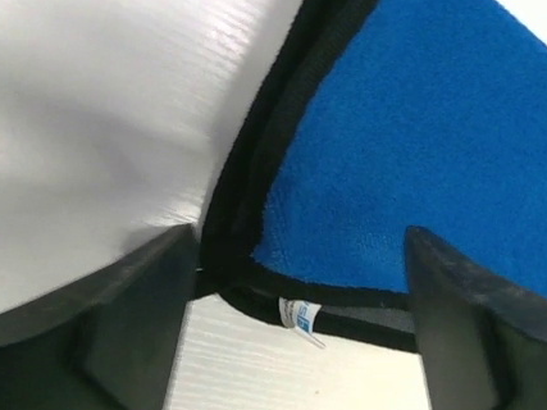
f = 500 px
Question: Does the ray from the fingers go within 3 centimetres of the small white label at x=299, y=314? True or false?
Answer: False.

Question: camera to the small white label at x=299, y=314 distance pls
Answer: 19.5 centimetres.

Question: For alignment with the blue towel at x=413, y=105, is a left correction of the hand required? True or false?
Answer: False.

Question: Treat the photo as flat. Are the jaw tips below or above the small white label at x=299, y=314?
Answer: Above.

